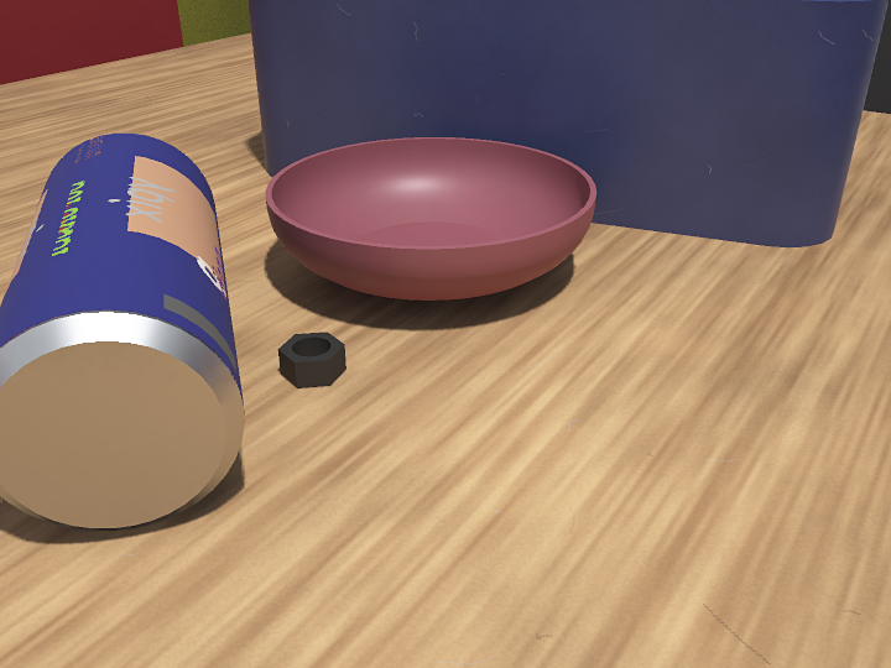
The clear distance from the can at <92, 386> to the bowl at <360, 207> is 1.6 cm.
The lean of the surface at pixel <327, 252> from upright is 6°.
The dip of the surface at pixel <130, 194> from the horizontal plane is 14°.
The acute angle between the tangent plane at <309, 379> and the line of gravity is 0°.
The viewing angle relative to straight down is 61°.
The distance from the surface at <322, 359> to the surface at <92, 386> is 7.7 cm.
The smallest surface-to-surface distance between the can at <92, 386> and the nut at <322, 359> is 1.5 cm.
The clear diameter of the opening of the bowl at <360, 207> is 10.7 cm.
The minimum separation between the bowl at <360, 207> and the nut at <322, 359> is 1.8 cm.
